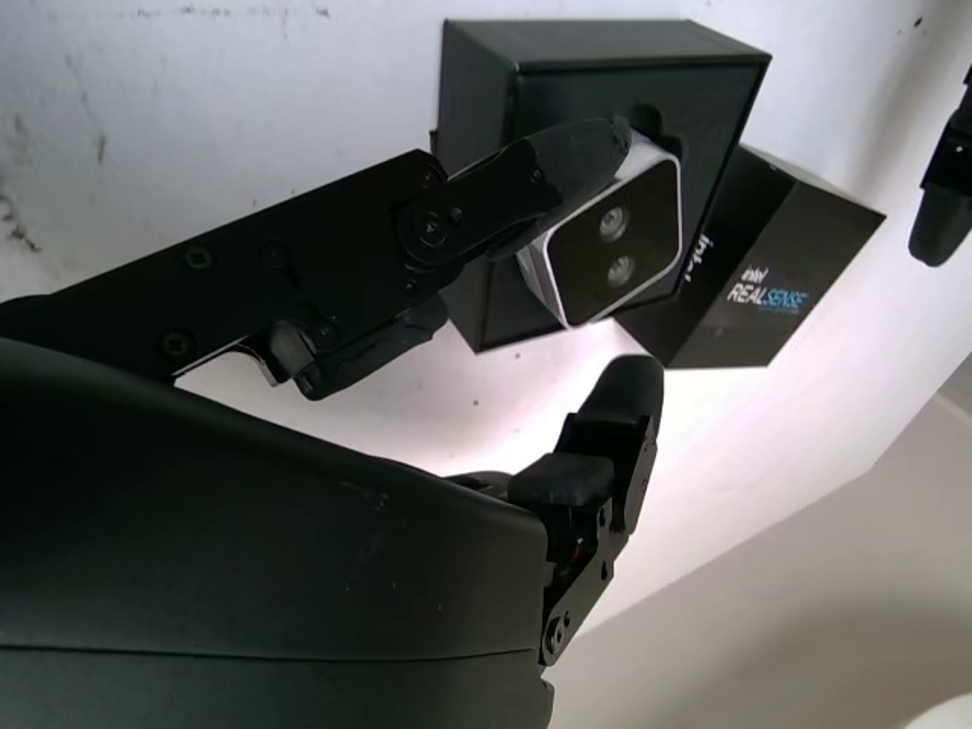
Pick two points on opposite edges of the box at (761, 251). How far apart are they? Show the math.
Real span ≈ 9.5 cm
Endpoints: (681, 366), (814, 178)
Apparent span = √((814 − 681)² + (366 − 178)²) = 230 px
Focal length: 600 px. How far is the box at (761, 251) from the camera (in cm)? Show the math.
Depth = focal length × real span ÷ apparent span = 600 × 9.5 ÷ 230 = 24.8 cm
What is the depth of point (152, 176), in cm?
14.6
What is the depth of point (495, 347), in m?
0.19
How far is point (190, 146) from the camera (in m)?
0.15
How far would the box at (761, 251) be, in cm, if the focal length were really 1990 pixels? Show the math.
Depth = focal length × real span ÷ apparent span = 1990 × 9.5 ÷ 230 = 82.2 cm
